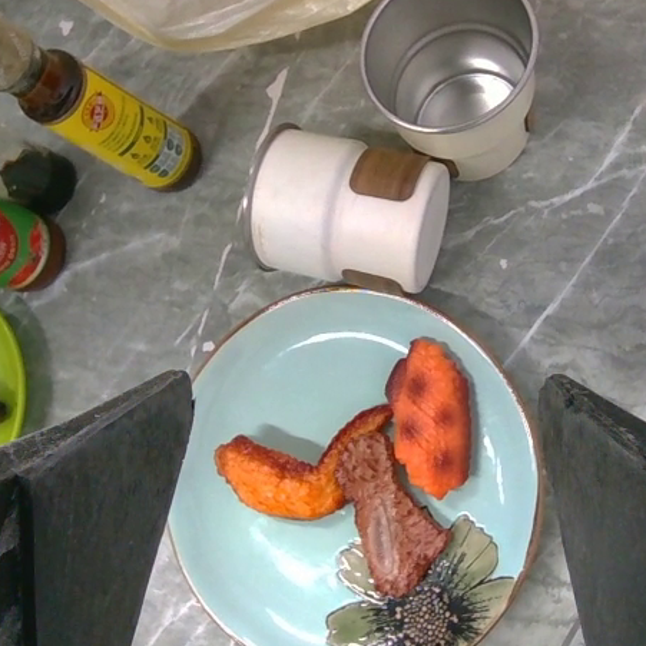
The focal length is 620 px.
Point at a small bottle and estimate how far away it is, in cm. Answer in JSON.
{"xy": [70, 99], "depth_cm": 29.1}
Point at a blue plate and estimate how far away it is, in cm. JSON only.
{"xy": [294, 374], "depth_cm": 34.0}
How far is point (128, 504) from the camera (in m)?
0.114
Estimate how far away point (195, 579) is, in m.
0.325
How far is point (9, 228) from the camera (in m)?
0.362
